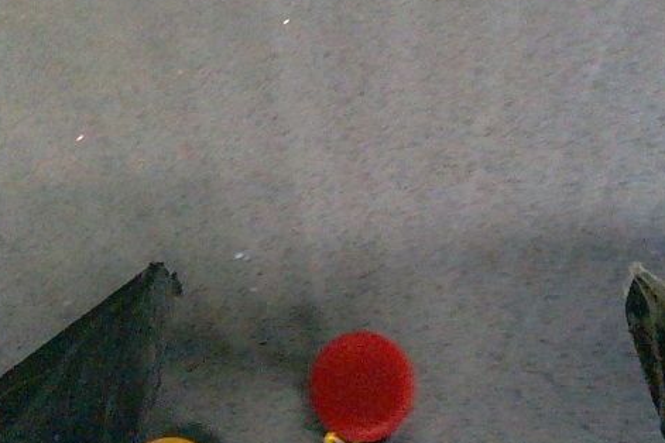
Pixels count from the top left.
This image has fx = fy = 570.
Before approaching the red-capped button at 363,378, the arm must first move 0.1 inches left and 3.6 inches down.
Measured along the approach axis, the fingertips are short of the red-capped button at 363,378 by 2.1 inches.
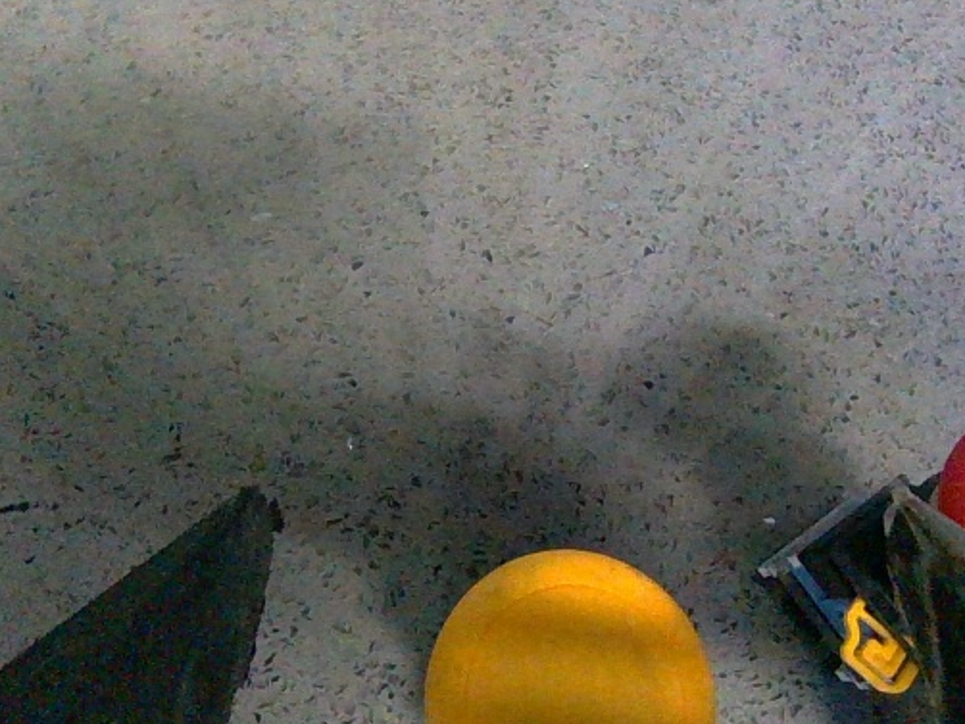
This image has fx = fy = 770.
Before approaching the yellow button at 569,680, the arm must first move 0.0 inches left and 0.4 inches down.
